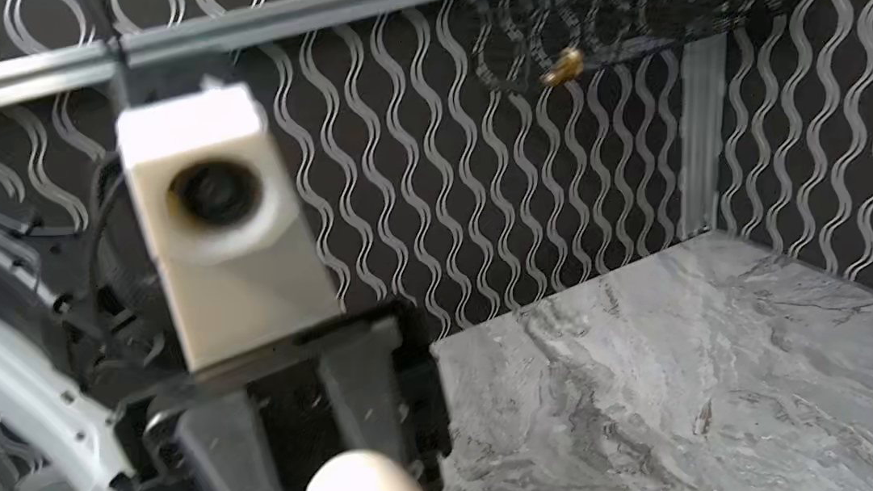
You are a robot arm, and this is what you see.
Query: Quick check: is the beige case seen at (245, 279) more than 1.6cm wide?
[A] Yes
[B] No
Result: A
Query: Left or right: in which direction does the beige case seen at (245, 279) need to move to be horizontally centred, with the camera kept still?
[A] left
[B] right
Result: B
